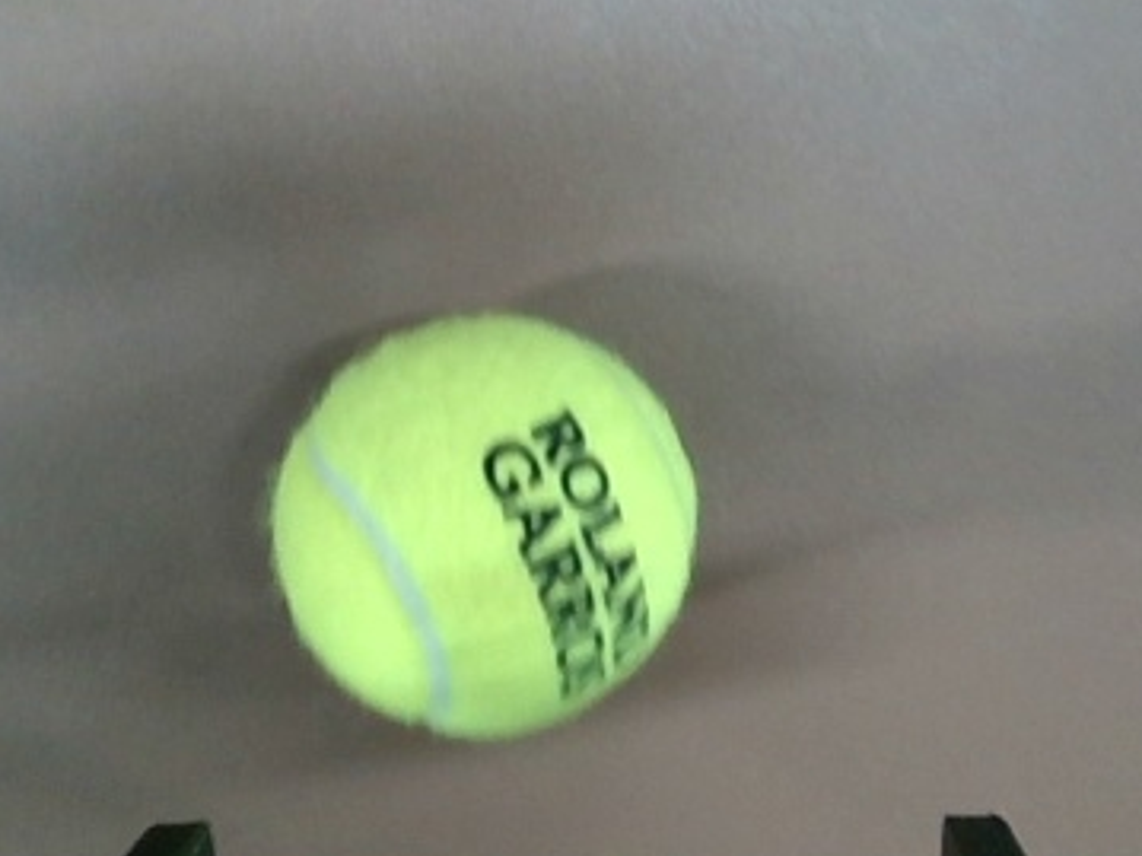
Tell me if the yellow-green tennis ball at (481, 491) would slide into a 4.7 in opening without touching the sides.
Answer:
Yes
